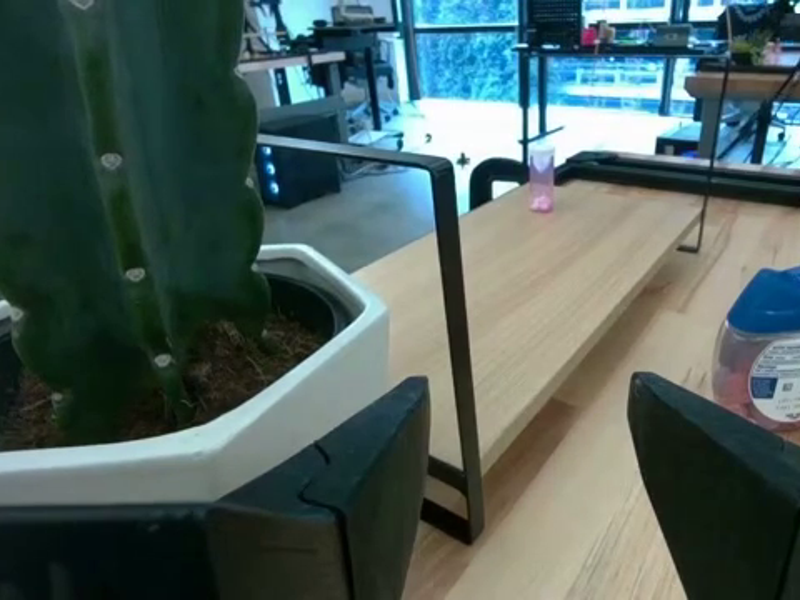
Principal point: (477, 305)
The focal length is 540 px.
[request] Hey, could you tell me where the ribbed cactus sits relative to the gripper camera? Give me x, y, z in mm, with the axes defined as x right, y down, z forward.
[reply] (-79, -41, 111)
[request] from the fingertips to the pink bottle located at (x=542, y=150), what's the x, y, z offset in mm? axes are x right, y down, z forward.
[reply] (51, -167, 406)
